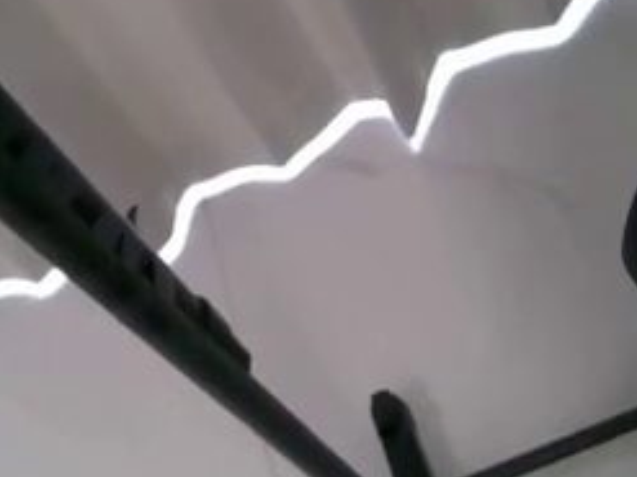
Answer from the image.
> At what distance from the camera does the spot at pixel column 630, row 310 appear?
0.896 m.
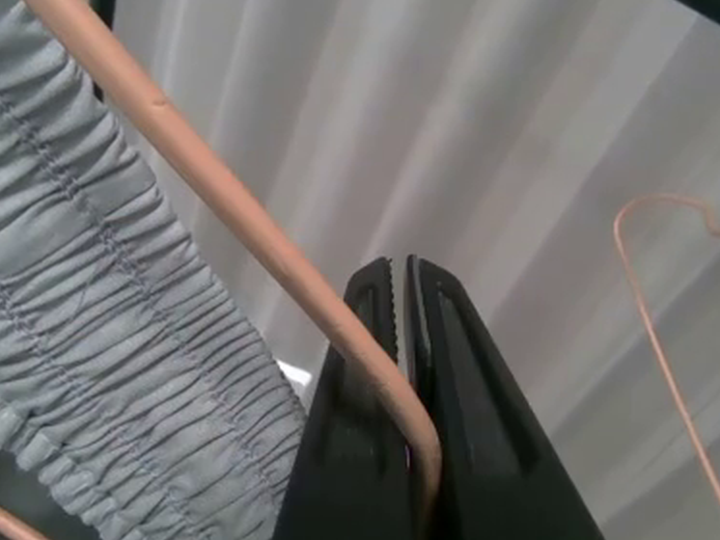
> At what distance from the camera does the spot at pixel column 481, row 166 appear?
1.025 m.
